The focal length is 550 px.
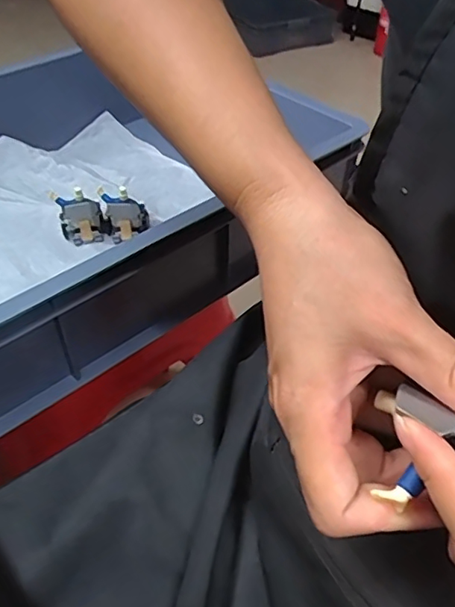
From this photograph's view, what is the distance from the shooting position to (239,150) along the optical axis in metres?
0.198

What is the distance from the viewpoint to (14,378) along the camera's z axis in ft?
1.503

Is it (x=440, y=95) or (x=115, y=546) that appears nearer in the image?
(x=440, y=95)

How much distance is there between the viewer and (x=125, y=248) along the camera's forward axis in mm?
440

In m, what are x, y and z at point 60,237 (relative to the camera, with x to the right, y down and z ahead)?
(-0.193, -0.075, 0.642)

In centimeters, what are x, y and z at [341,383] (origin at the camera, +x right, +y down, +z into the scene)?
(3.6, 2.5, 17.3)

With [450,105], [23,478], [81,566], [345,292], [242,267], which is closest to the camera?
[450,105]

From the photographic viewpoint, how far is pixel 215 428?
0.935 feet

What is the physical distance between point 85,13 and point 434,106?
157 mm

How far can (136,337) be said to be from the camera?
0.519 meters

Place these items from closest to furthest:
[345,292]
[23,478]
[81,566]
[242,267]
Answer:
1. [345,292]
2. [81,566]
3. [23,478]
4. [242,267]

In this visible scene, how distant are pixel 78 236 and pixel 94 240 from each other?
18 mm

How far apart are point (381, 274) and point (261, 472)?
0.405 feet

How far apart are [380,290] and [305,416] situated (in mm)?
46

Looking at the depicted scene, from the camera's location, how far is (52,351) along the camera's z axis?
1.544 feet

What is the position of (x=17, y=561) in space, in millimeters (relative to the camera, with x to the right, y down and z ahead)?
(-94, 115, 245)

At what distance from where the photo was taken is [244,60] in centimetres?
21.6

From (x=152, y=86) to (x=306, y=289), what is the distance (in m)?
0.111

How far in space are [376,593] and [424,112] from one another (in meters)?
0.164

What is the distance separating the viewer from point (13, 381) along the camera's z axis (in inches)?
18.06

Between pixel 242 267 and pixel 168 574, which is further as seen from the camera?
pixel 242 267

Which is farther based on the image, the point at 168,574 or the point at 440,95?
the point at 168,574

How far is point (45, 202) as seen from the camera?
68.6 cm
